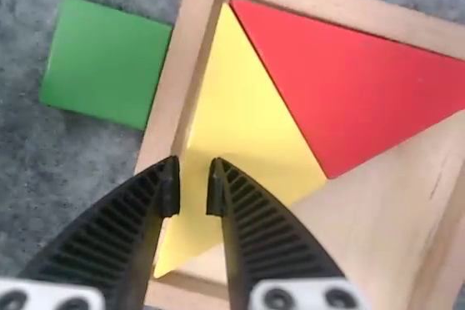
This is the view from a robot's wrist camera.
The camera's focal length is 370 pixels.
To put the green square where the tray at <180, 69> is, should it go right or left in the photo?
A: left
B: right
B
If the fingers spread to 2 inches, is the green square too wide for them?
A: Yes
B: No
B
